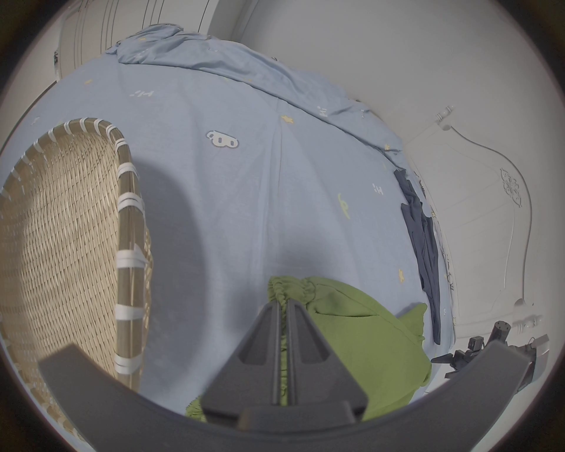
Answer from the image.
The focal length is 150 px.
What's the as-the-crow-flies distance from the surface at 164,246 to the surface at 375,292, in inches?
approx. 12.4 in
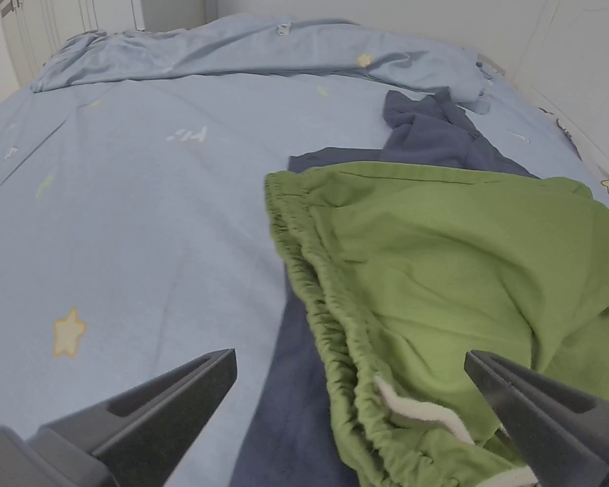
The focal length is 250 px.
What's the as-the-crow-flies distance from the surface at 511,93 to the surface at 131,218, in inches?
approx. 32.7 in
